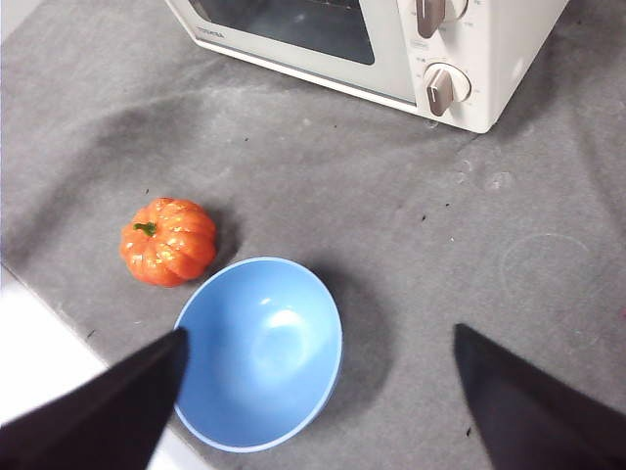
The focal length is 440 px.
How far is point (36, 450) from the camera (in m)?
0.068
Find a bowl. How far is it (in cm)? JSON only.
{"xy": [261, 322], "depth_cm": 36.7}
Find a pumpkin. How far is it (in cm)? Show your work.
Pixel: (168, 239)
Endpoints: (120, 242), (213, 242)
Size in pixels = 213 − 120 = 93 px
True size ≈ 8.5 cm
Distance from the camera = focal length × true size / size in pixels = 440 × 8.5 / 93 = 40.2 cm
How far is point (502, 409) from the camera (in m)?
0.094
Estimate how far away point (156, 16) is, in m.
0.630
